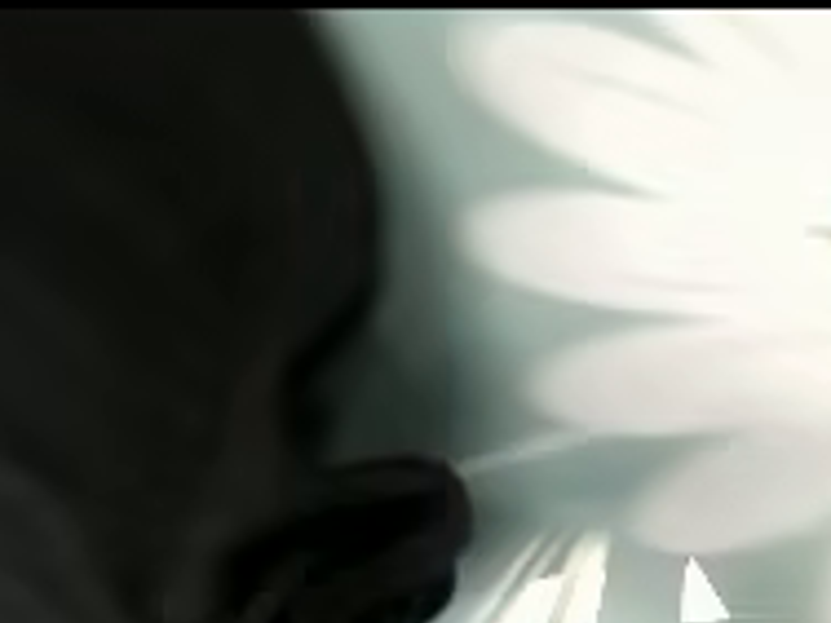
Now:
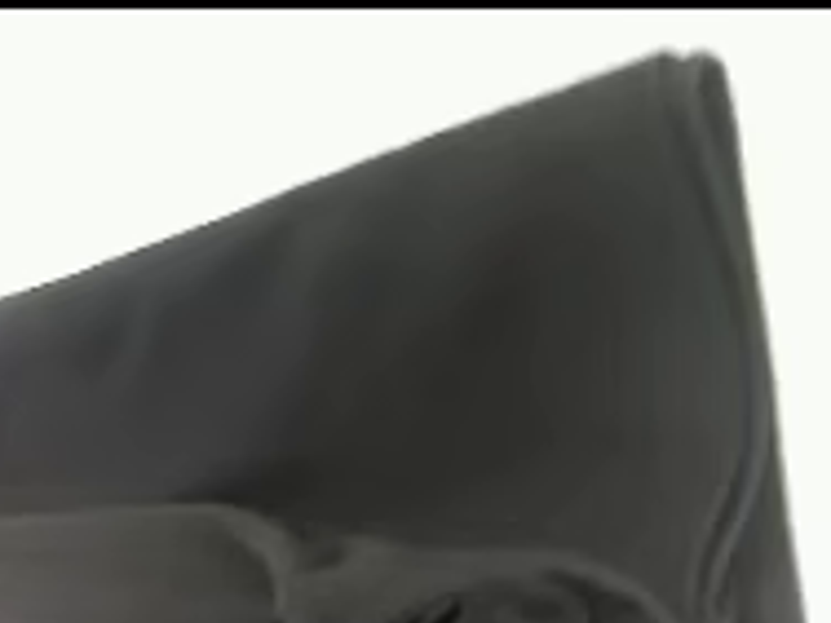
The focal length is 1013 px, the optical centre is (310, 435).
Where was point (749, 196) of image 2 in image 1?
out of view
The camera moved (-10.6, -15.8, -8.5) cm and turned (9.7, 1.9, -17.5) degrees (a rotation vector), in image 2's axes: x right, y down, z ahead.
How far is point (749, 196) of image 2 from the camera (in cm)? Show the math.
Match in image 1: out of view, so can't triangulate
Estimated depth: about 19.7 cm
